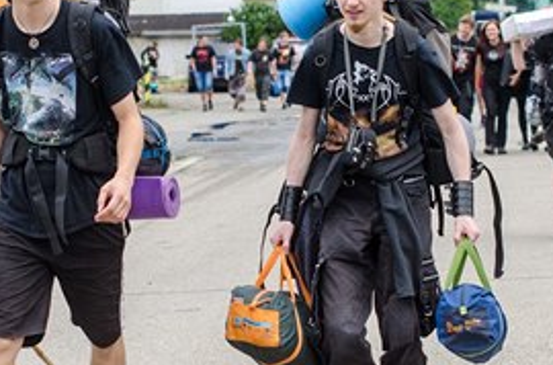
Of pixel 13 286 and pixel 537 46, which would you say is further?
pixel 537 46

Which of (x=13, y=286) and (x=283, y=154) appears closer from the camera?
(x=13, y=286)

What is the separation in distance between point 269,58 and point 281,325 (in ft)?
137

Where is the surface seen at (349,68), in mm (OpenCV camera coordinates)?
(242, -378, 6530)

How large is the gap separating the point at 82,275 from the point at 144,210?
0.30 m

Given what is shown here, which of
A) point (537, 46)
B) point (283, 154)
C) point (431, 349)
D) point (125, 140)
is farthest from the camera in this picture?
point (283, 154)

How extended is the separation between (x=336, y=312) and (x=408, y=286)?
251 millimetres

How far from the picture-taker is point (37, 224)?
20.0ft

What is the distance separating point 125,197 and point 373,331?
163 inches

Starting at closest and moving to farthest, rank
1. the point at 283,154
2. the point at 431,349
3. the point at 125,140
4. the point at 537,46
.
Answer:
1. the point at 125,140
2. the point at 431,349
3. the point at 537,46
4. the point at 283,154

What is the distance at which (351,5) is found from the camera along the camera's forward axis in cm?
640

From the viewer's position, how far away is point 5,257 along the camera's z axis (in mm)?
6137

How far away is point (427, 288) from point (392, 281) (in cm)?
13

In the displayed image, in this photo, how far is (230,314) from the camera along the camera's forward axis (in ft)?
21.1

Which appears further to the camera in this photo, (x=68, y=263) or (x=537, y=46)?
(x=537, y=46)

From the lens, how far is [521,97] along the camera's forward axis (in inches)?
953

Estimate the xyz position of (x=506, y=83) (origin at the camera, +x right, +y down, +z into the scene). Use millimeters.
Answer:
(2689, -1160, 22944)

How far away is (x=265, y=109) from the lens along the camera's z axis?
4277 centimetres

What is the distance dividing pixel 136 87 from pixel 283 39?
144 ft

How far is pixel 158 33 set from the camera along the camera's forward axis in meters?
76.2

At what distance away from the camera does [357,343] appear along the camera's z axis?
640 cm

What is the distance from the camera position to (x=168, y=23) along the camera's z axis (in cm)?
7759

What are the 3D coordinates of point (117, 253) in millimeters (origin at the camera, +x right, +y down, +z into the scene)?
(-510, 227, 6295)
